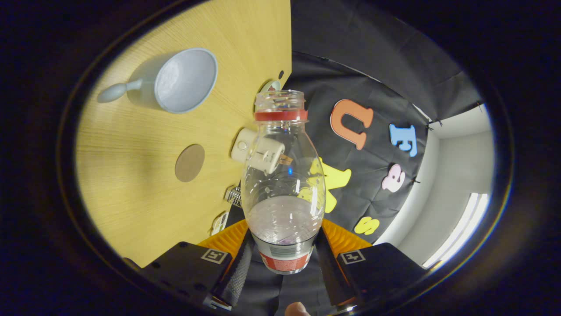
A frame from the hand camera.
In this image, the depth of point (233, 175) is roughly 67.4 centimetres.
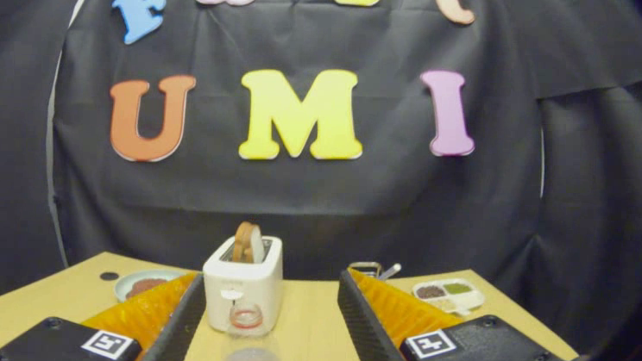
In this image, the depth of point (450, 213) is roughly 75.8 centimetres.
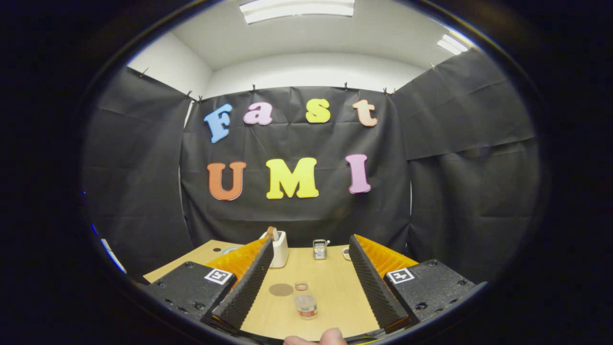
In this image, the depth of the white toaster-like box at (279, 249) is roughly 61.9 centimetres.
